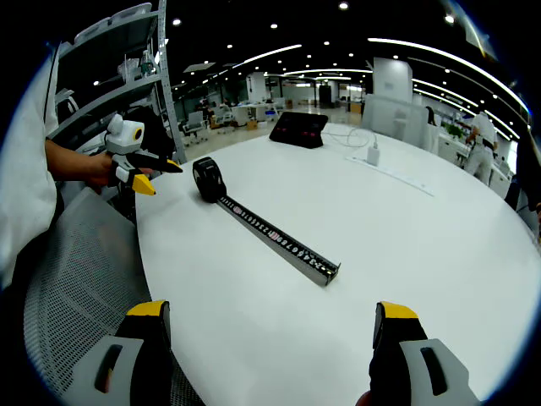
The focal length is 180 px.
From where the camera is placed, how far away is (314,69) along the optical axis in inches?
171.97

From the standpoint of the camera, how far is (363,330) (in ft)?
0.449

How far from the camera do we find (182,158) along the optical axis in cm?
96.1

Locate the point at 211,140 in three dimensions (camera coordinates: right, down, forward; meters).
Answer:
(-1.254, -1.526, 3.308)

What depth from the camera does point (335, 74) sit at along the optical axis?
422.1 cm

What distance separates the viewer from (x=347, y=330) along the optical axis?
5.53 inches

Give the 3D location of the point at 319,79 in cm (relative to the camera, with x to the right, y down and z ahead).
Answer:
(153.6, -451.3, 453.5)

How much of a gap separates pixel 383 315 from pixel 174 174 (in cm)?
60.0

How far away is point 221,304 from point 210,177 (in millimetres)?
237

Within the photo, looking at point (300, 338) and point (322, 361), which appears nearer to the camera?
point (322, 361)

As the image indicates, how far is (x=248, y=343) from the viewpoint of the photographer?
0.139 metres

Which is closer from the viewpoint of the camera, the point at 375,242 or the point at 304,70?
the point at 375,242

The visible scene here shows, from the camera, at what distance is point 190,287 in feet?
0.628

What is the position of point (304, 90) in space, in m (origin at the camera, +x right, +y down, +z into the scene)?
(1.049, -4.080, 4.793)

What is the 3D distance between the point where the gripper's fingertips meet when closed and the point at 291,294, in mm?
64

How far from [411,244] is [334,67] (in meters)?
6.354

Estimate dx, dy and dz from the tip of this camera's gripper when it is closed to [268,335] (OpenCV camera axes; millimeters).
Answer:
(-8, 55, 20)

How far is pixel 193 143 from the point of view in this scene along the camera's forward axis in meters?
3.362

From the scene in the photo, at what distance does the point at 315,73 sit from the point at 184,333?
6.640m

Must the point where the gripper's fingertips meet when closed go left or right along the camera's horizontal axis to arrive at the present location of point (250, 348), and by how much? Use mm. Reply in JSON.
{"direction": "left", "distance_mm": 25}

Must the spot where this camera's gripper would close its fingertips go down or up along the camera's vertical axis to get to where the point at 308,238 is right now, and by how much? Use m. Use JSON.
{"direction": "up", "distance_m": 0.028}

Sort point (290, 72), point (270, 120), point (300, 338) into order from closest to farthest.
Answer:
point (300, 338), point (270, 120), point (290, 72)

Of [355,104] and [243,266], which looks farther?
[355,104]

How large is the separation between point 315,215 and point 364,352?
0.215m

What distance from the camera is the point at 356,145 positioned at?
595 millimetres

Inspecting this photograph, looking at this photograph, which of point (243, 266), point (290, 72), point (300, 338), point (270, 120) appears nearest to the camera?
point (300, 338)

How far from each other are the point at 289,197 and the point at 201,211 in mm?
167
